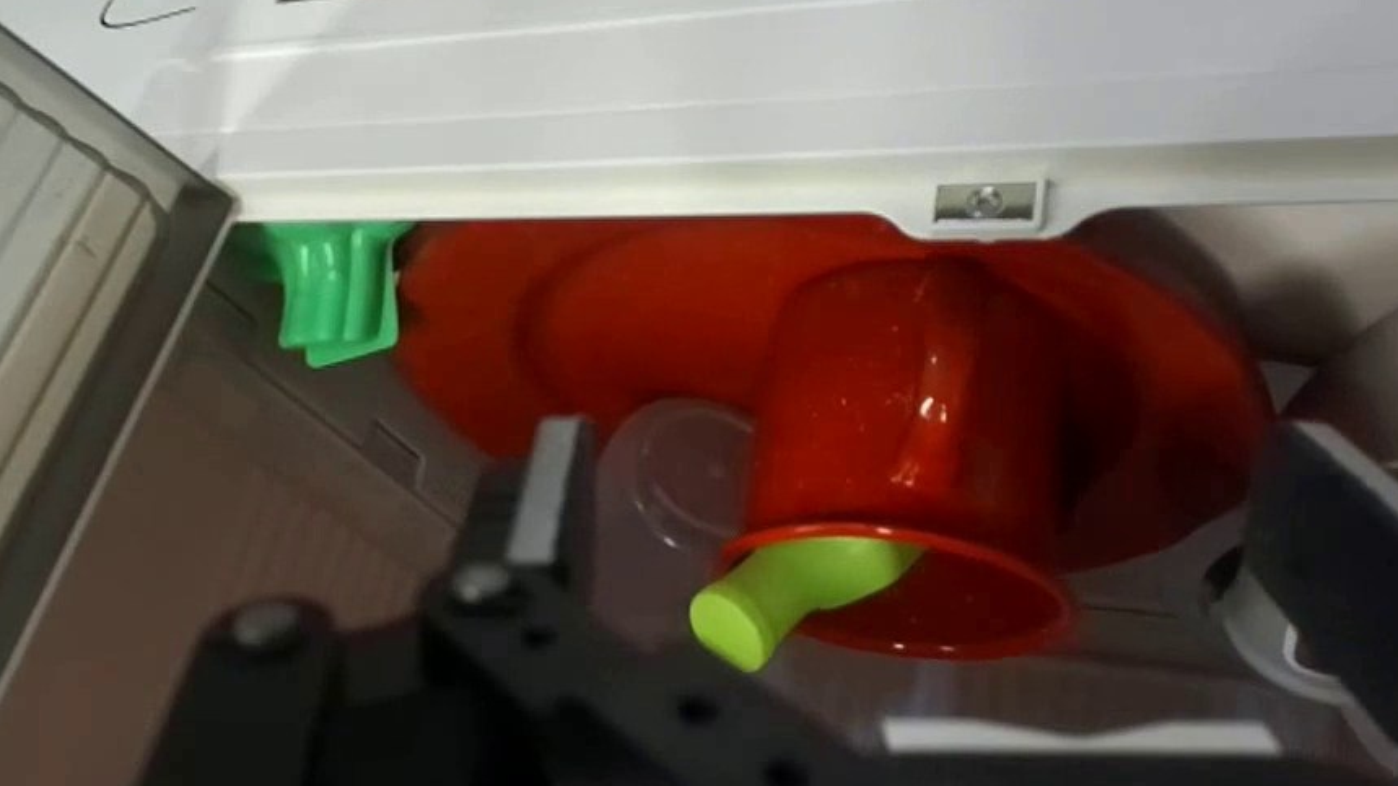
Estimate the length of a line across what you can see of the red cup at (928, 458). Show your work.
Physical size ≈ 7.5 cm
Opposite edges: (754, 458), (1057, 458)
Apparent size = 1057 - 754 = 303 px
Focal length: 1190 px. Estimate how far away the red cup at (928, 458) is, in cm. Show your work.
Depth = focal length × physical size / apparent size = 1190 × 7.5 / 303 = 29.5 cm
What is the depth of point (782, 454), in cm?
29.9
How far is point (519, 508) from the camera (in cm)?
13.4
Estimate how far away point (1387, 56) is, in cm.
20.3
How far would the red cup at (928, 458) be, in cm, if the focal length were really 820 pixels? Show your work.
Depth = focal length × physical size / apparent size = 820 × 7.5 / 303 = 20.3 cm
